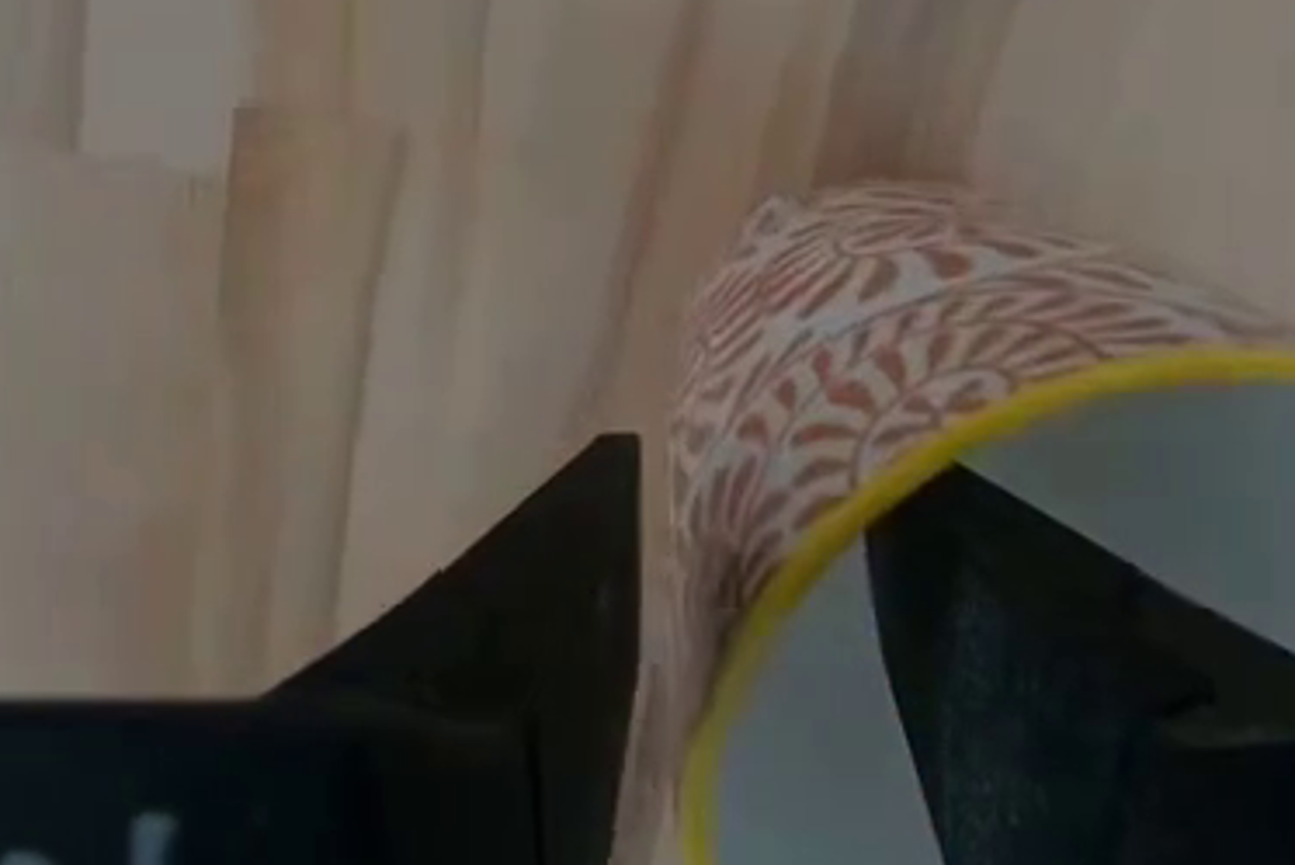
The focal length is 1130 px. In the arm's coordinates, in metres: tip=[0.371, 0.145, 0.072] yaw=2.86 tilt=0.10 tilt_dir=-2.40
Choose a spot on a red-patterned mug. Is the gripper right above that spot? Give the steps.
Red-patterned mug: at (1012, 415)
Where the gripper would land: (775, 498)
Offset right in the image ≈ 0.017 m
Offset up in the image ≈ 0.013 m
Image right, in the arm's axes = (cos(yaw), sin(yaw)) = (cos(2.86), sin(2.86)) = (-0.961, 0.278)
Image up, in the arm's axes = (-sin(yaw), cos(yaw)) = (-0.278, -0.961)
Move = offset right × image right + offset up × image up = 0.017 × (-0.961, 0.278) + 0.013 × (-0.278, -0.961) = (-0.020, -0.008) m
Goal = tip + move = (0.371, 0.145) + (-0.020, -0.008) = (0.351, 0.137) m
Distance to move = √((-0.020)² + (-0.008)²) = 0.022 m
Lined up (within 0.02 m)? 0.022 ≥ 0.02, so no
